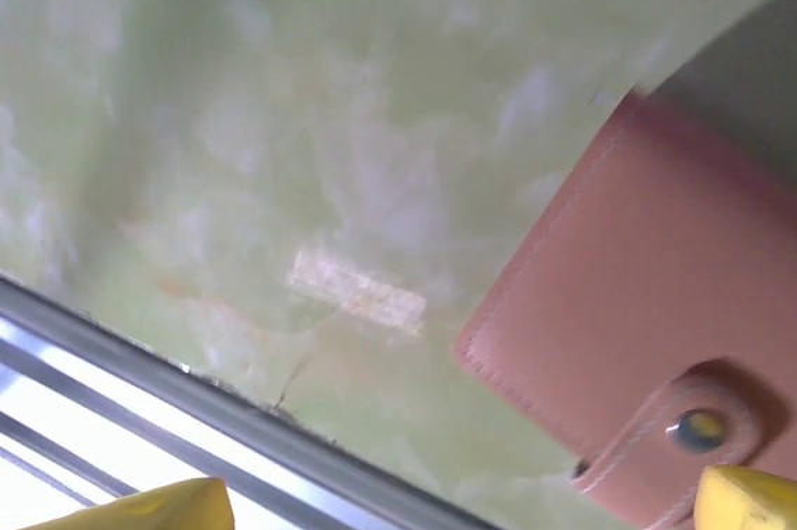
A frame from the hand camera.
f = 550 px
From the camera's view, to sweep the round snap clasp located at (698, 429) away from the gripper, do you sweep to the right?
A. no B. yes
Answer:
B
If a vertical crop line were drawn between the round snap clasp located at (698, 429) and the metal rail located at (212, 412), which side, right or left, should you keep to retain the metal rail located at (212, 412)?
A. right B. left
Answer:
B
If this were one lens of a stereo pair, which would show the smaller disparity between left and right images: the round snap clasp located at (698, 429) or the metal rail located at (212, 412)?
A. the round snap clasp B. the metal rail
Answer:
B
